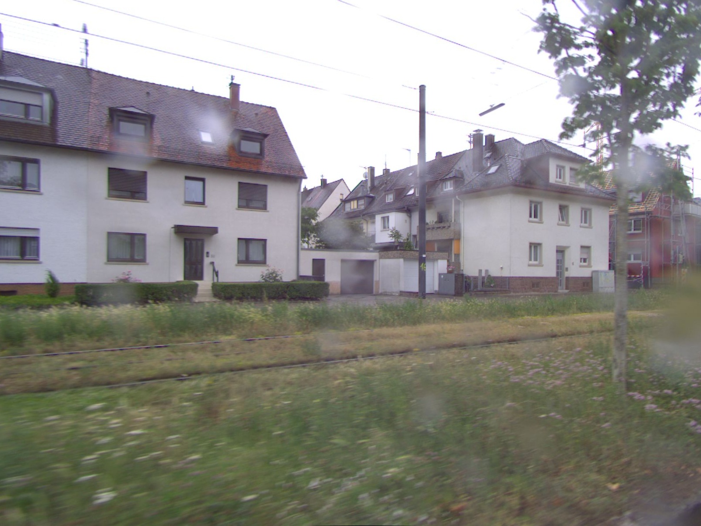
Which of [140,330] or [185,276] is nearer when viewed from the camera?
[140,330]

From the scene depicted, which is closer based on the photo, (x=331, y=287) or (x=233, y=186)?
(x=233, y=186)

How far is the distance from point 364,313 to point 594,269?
2594cm

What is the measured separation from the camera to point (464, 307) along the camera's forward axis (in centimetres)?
1375

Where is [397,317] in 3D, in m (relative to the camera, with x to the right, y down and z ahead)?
(1.38, 1.54, 12.57)

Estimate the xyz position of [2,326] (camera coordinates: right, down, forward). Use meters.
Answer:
(-6.51, 1.15, 8.33)

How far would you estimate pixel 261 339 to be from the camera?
30.1 feet

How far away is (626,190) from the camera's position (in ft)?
13.0

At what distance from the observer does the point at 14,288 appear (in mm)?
18144

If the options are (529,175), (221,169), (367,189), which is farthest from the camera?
(367,189)

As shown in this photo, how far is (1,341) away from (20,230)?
41.1 feet

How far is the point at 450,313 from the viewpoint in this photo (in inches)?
524

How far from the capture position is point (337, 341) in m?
8.41

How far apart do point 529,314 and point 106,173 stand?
60.8 feet

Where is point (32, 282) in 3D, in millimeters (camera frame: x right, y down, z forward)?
(-13157, 806, 18393)

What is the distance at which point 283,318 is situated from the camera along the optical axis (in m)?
11.1

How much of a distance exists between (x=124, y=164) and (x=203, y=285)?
6274mm

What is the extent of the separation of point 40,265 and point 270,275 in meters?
9.49

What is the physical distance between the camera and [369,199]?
44.2 m

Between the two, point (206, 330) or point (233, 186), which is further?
point (233, 186)

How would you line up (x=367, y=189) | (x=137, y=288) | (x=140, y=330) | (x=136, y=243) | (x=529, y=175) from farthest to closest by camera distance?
(x=367, y=189)
(x=529, y=175)
(x=136, y=243)
(x=137, y=288)
(x=140, y=330)

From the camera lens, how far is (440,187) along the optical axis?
115 feet

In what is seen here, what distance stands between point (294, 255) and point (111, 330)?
49.0 feet
